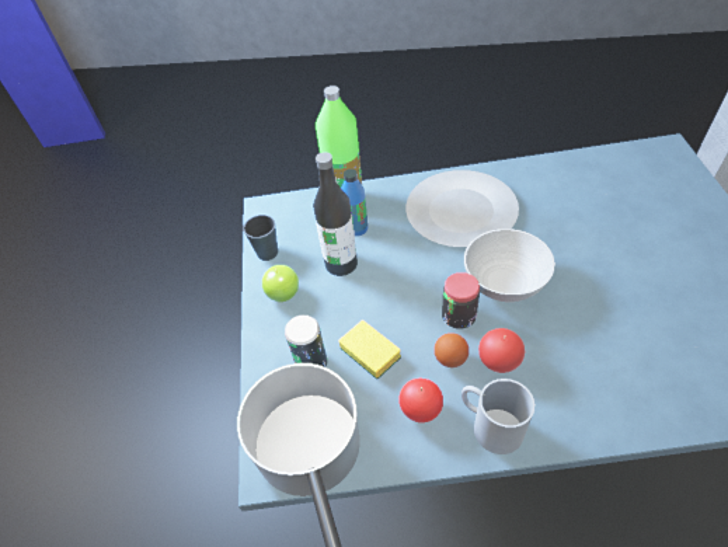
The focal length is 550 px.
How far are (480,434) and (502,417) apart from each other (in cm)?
7.4

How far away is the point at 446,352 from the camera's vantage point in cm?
102.8

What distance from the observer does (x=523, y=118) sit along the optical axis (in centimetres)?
274.8

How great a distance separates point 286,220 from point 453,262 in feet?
1.40

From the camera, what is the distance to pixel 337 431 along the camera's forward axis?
1.00 meters

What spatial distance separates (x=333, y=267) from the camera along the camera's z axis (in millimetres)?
1223

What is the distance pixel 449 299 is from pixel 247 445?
0.46 meters

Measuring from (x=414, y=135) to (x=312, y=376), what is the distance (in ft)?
6.47

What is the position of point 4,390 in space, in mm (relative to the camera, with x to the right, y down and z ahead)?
(-1325, 433, 1965)

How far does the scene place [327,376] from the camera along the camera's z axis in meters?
0.97

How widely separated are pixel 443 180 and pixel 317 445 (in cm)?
74.3

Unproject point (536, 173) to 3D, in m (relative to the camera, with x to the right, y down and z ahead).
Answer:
(0.430, -0.248, 1.410)

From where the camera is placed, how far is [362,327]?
1111 millimetres

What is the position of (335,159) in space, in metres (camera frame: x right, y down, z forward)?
(-0.062, -0.254, 1.242)

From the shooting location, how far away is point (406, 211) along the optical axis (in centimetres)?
136.1

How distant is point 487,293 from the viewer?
1112 mm

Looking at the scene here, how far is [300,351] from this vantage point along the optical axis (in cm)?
100.8

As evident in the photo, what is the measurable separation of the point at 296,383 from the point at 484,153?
6.199 feet
